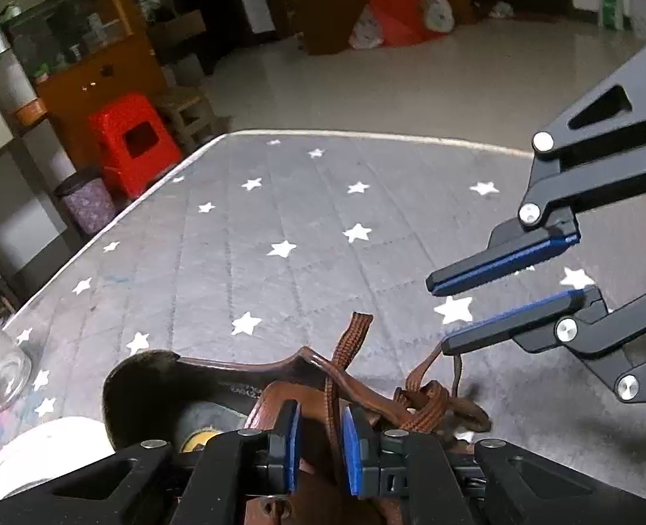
Could you tell me how far apart the spot at [12, 6] and the spot at [237, 7] really are (centimeters)? Number only.
Answer:
292
Measure how much further back the spot at [237, 7] is relative to the spot at [548, 0]. (in centimeters) Number only.
Answer:
78
Identify the one closer to the camera: the spot at [605, 241] or the spot at [629, 71].
Answer:
spot at [629, 71]
